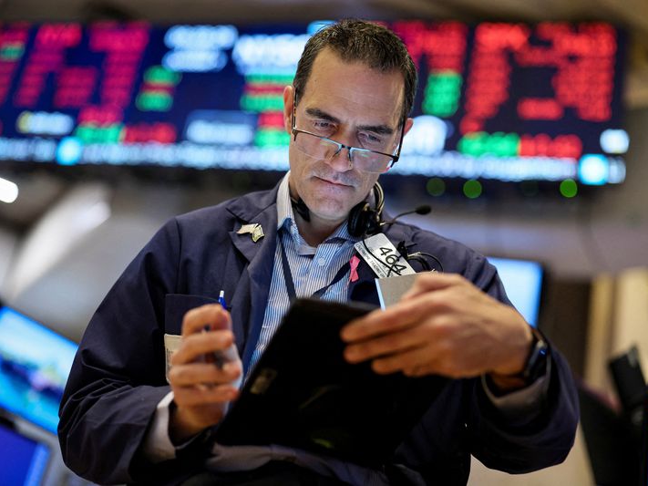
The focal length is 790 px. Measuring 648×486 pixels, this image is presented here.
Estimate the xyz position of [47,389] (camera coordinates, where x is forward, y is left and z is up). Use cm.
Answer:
(253, 88, -47)

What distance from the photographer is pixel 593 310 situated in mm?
5044

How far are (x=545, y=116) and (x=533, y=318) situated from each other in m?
1.01

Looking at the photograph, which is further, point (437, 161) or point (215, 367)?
point (437, 161)

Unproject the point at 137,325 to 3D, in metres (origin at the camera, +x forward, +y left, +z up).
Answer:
(1.54, 0.36, -0.16)

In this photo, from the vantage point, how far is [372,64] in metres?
1.65

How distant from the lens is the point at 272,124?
166 inches

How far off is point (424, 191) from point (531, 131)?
2.03 feet

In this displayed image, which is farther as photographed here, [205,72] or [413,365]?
[205,72]

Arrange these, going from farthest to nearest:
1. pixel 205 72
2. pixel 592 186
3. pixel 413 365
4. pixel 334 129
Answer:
pixel 205 72 → pixel 592 186 → pixel 334 129 → pixel 413 365

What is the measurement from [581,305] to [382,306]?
3935 millimetres

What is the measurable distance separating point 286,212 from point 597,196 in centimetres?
291

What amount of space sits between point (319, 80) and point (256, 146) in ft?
8.40

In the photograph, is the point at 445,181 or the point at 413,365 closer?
the point at 413,365

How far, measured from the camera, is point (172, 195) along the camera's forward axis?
4.69 meters

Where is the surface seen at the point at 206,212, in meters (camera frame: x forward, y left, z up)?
(1.71, 0.25, 0.06)

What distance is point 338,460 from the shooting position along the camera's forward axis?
1.37 m

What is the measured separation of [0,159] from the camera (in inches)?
178

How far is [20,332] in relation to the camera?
2.45 metres

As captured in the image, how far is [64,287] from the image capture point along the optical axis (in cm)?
453

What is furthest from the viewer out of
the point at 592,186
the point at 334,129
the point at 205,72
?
the point at 205,72

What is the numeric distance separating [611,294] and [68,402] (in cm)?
429

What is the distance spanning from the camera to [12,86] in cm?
472
